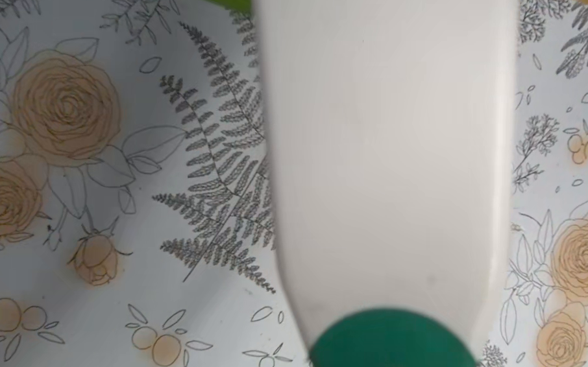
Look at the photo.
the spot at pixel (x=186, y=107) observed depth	19.7 centimeters
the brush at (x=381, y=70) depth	4.9 centimeters
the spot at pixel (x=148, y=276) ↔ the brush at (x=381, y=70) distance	17.0 centimeters
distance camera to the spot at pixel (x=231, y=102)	19.7 centimeters
